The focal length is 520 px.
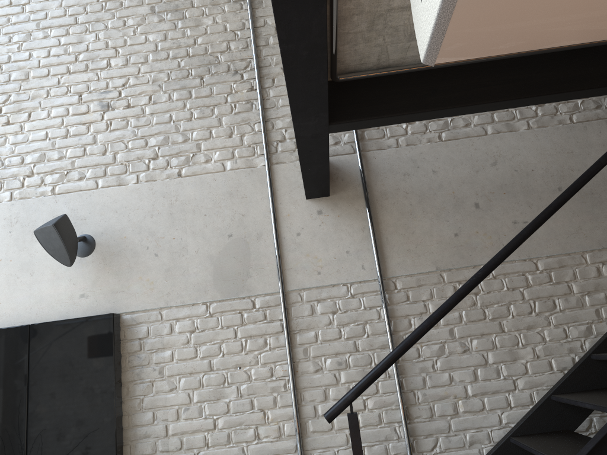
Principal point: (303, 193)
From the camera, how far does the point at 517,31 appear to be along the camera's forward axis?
18.9 inches

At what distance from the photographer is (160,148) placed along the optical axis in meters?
3.35

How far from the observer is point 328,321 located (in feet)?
9.76

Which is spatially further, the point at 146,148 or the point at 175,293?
the point at 146,148

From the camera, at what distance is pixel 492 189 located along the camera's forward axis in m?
3.14

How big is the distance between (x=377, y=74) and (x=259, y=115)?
1.32 metres

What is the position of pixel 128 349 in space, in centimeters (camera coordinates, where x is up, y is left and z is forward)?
(-89, 100, 299)

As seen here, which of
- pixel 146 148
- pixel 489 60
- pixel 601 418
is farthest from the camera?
pixel 146 148

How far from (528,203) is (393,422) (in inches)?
58.2

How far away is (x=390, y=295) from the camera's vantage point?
300 cm

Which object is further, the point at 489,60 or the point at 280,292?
the point at 280,292

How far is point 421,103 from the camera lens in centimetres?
221

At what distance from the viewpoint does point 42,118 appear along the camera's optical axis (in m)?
3.44

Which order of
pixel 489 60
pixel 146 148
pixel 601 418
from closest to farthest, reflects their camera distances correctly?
pixel 489 60, pixel 601 418, pixel 146 148

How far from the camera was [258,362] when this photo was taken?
294 cm

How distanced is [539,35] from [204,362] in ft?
9.19

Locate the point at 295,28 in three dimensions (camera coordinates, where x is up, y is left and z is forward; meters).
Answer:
(0.47, 0.02, 1.50)

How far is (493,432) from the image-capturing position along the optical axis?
109 inches

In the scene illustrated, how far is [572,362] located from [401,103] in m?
1.79

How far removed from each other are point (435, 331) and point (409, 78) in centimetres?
147

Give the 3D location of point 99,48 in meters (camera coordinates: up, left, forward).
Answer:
(0.98, 1.39, 3.57)

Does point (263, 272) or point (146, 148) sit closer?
point (263, 272)

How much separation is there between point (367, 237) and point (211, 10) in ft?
6.23
